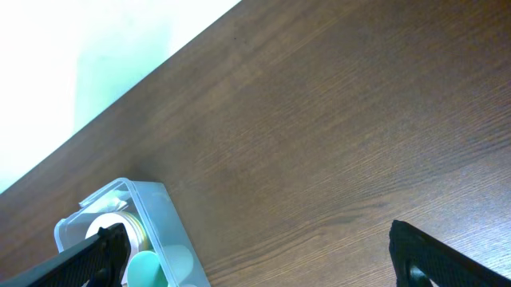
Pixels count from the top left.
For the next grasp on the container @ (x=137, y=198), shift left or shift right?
left
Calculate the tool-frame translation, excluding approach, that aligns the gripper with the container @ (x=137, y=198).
Left: 18.0 centimetres, down: 17.2 centimetres.
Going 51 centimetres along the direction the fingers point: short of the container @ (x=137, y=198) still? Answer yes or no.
No.
